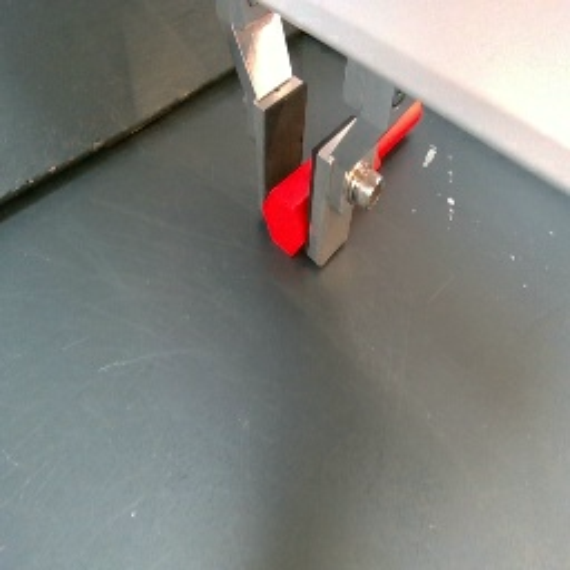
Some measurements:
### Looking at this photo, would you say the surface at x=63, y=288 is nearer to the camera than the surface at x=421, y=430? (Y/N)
N

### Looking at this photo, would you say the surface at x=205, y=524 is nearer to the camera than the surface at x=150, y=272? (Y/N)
Y

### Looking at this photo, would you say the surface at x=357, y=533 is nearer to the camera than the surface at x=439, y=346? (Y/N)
Y

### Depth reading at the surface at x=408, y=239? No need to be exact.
0.15 m

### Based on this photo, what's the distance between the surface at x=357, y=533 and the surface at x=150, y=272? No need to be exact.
0.10 m

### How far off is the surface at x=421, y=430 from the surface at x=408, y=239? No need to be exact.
0.07 m

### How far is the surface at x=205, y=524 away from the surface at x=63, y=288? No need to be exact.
0.09 m

